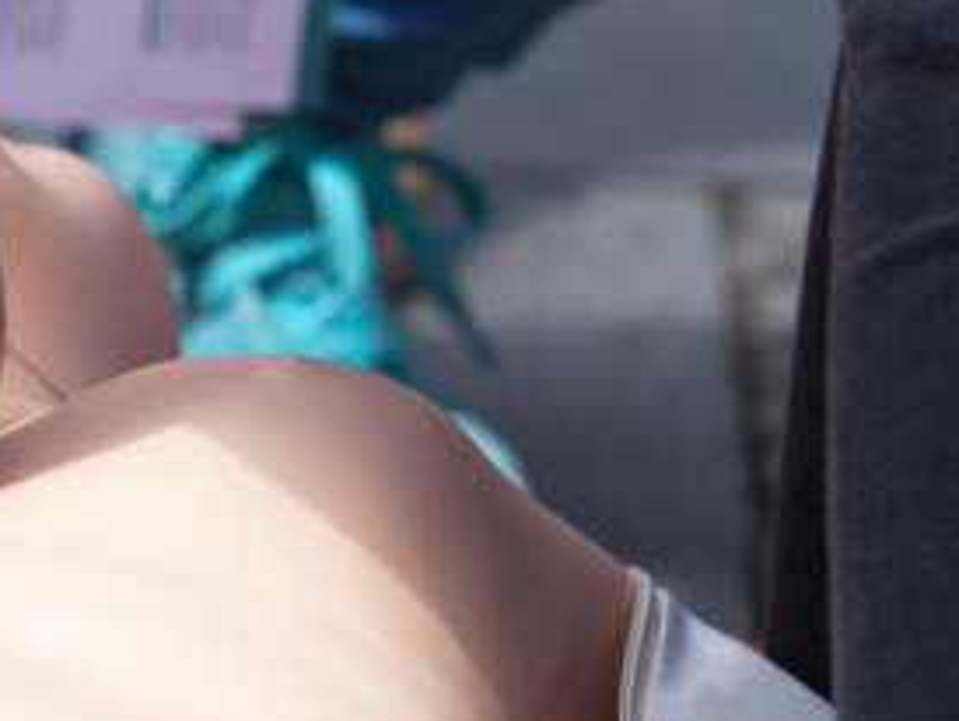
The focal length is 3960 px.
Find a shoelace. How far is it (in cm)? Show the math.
Pixel: (337, 197)
Edges: (141, 190), (477, 232)
Apparent size = √((477 − 141)² + (232 − 190)²) = 339 px
True size ≈ 13.2 cm
Depth = focal length × true size ÷ apparent size = 3960 × 13.2 ÷ 339 = 154.2 cm
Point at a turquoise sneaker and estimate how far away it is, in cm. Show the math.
Pixel: (299, 243)
Edges: (82, 134), (488, 344)
Apparent size = √((488 − 82)² + (344 − 134)²) = 457 px
True size ≈ 17.7 cm
Depth = focal length × true size ÷ apparent size = 3960 × 17.7 ÷ 457 = 153.4 cm
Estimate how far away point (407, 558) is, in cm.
96.7
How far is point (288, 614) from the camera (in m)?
0.939
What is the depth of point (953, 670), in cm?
90.7
